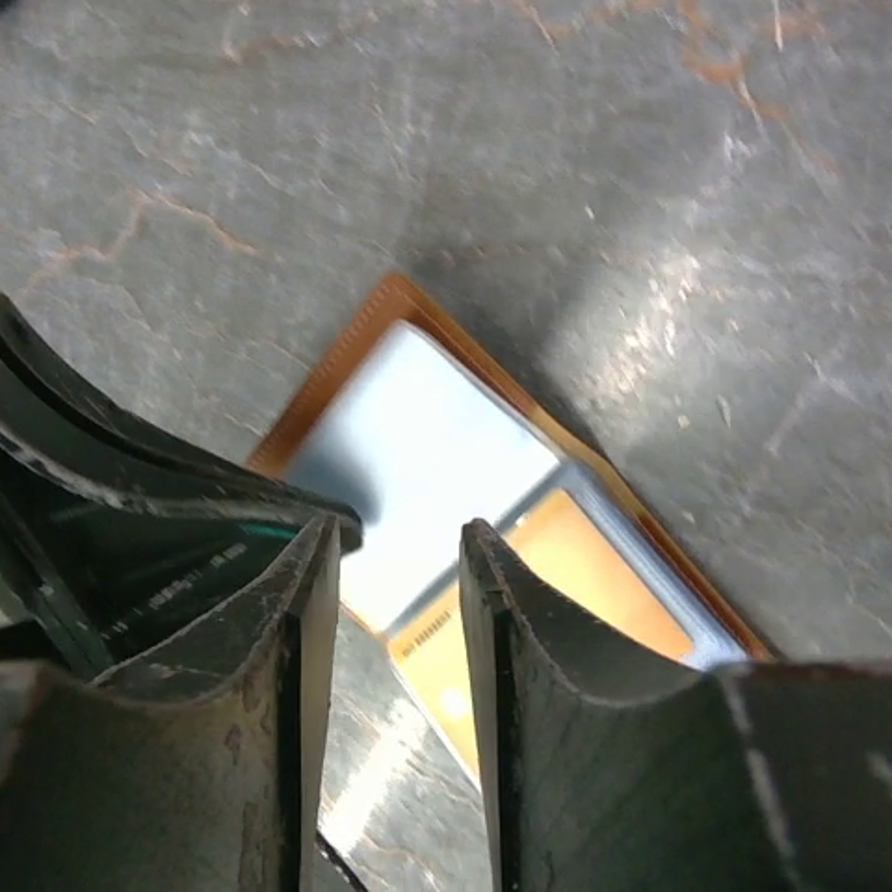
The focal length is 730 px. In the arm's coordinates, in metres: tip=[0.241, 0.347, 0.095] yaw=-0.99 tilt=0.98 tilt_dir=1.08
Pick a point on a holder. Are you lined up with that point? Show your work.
Holder: pixel (430, 437)
Spot straight below the gripper: (538, 496)
Error right in the picture ≈ -0.035 m
Error up in the picture ≈ 0.016 m
Picture right, in the arm's axes = (cos(yaw), sin(yaw)) = (cos(-0.99), sin(-0.99)) = (0.549, -0.836)
Picture up, in the arm's axes = (-sin(yaw), cos(yaw)) = (0.836, 0.549)
Move = error right * picture right + error up * picture up = -0.035 * (0.549, -0.836) + 0.016 * (0.836, 0.549) = (-0.006, 0.038) m
New position = tip + move = (0.241, 0.347) + (-0.006, 0.038) = (0.235, 0.385) m
Length of the move = sqrt((-0.006)^2 + 0.038^2) = 0.038 m
Lined up (within 0.02 m)? 0.038 >= 0.02, so no
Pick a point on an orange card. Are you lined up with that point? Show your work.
Orange card: pixel (616, 567)
Spot straight below the gripper: (538, 496)
Error right in the picture ≈ 0.023 m
Error up in the picture ≈ -0.018 m
Picture right, in the arm's axes = (cos(yaw), sin(yaw)) = (cos(-0.99), sin(-0.99)) = (0.549, -0.836)
Picture up, in the arm's axes = (-sin(yaw), cos(yaw)) = (0.836, 0.549)
Move = error right * picture right + error up * picture up = 0.023 * (0.549, -0.836) + (-0.018) * (0.836, 0.549) = (-0.002, -0.029) m
New position = tip + move = (0.241, 0.347) + (-0.002, -0.029) = (0.239, 0.318) m
Length of the move = sqrt((-0.002)^2 + (-0.029)^2) = 0.029 m
Lined up (within 0.02 m)? 0.029 >= 0.02, so no
